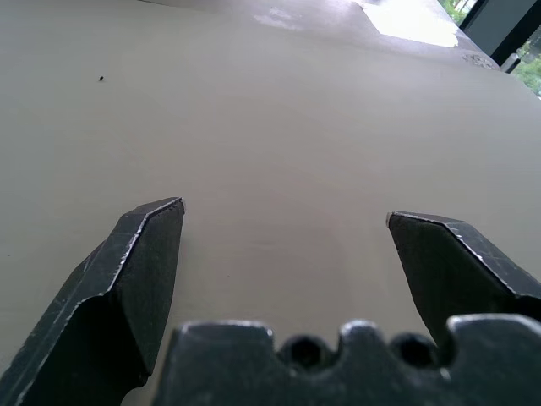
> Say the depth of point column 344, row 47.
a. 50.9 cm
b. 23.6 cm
b
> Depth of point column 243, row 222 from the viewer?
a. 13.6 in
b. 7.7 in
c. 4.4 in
c
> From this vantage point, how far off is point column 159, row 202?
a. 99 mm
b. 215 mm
a
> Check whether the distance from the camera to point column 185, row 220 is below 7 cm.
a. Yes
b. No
b
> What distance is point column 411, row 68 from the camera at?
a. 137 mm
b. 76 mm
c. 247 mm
c
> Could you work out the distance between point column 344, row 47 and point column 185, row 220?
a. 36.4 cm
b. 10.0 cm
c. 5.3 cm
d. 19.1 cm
d
